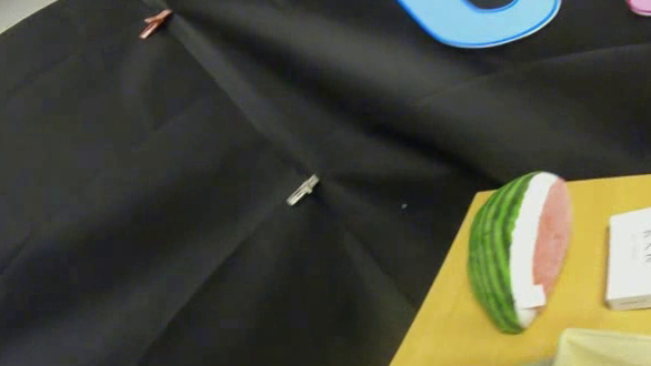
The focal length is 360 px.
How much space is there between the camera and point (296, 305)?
95.9cm

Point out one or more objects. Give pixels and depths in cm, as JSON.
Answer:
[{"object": "table", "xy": [434, 347], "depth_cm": 55.5}]

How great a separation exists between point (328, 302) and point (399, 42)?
2.697 feet

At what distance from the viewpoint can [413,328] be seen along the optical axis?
0.64m

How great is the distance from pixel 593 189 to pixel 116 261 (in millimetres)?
1079

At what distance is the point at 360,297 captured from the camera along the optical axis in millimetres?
1075

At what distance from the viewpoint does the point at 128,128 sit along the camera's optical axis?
851 millimetres

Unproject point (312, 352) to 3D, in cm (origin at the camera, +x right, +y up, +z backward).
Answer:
(-5.1, -53.8, -92.1)

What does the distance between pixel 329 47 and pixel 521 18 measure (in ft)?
1.43

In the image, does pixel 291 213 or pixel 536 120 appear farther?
pixel 291 213

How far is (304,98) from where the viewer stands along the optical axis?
3.186 feet

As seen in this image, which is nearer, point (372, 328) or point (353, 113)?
point (353, 113)

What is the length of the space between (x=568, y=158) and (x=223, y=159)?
33.99 inches

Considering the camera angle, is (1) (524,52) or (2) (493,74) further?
(2) (493,74)

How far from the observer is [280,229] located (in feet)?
3.34

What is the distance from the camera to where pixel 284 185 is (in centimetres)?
106.8

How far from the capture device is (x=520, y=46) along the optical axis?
0.61m

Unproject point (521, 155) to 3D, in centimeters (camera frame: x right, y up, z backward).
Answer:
(44.7, 9.3, -76.5)
